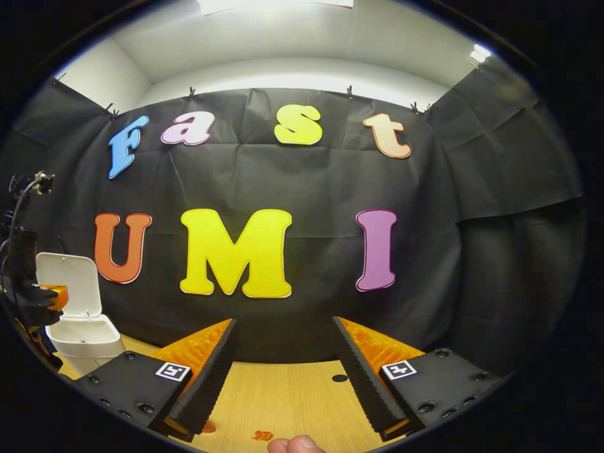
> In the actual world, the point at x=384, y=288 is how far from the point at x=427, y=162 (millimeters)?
655
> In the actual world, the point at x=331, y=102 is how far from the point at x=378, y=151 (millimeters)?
367
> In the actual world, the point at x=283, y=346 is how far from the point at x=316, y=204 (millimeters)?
545
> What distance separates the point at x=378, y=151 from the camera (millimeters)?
739
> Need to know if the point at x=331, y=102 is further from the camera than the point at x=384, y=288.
yep
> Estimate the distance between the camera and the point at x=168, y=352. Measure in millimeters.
73
